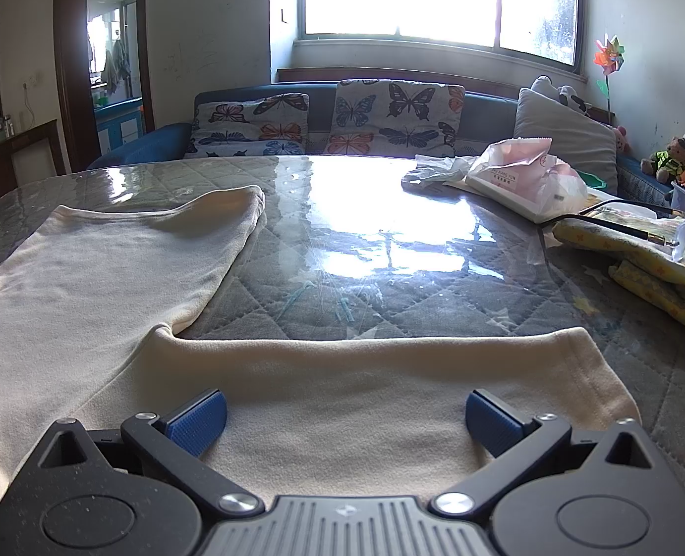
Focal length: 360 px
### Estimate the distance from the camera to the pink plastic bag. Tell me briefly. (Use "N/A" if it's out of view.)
Looks like 33.3 centimetres.

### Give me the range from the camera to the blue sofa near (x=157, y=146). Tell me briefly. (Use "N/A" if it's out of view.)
About 150.8 centimetres from the camera.

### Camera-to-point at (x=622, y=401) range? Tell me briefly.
12.4 centimetres, roughly.

